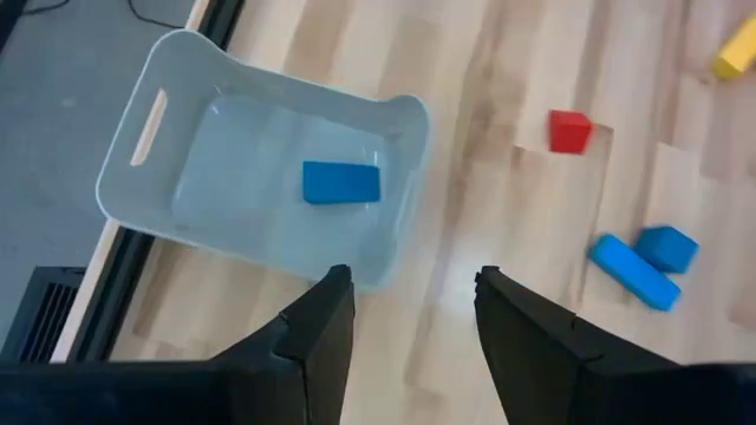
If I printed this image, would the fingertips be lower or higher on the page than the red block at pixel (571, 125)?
Lower.
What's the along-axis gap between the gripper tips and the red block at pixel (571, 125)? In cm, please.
24.8cm.
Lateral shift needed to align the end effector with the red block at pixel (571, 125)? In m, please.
Right by 0.157m.
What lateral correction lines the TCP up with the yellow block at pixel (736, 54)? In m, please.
Right by 0.319m.
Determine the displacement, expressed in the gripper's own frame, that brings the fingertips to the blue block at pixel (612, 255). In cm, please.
Right by 18.3cm / down by 8.5cm / forward by 19.3cm.
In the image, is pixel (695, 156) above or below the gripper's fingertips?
Above.
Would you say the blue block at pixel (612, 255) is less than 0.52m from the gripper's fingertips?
Yes.
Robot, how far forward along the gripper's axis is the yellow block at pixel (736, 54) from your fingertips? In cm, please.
28.8cm.
